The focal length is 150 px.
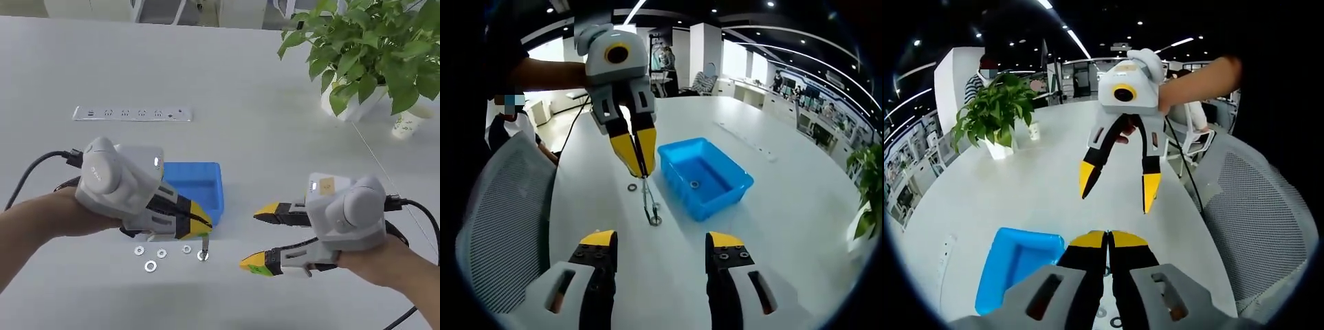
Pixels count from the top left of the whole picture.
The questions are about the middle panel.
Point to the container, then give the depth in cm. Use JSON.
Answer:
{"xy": [703, 176], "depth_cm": 30.4}

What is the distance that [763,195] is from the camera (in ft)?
0.838

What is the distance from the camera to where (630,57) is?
127 millimetres

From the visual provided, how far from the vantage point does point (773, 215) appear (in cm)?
21.5

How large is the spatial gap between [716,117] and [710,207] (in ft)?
1.696

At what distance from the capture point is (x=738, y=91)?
2607 mm

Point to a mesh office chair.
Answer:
[498, 226]

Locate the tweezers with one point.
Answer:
(648, 199)

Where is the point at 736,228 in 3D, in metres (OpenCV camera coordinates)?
(0.123, 0.101, 0.207)

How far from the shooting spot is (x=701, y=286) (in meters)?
0.139

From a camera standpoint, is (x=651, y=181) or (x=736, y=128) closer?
(x=651, y=181)

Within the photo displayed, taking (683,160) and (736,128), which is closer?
(683,160)

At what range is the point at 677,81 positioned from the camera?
232.7cm

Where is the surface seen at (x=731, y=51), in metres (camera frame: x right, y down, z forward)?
(2.347, -4.012, 3.397)

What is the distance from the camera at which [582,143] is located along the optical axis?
430mm

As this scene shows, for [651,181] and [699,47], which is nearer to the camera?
[651,181]

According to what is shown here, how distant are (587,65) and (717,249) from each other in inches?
8.23

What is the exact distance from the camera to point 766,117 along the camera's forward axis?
69.2cm

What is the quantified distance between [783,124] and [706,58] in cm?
391.6

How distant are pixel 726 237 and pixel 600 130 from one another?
0.156 m
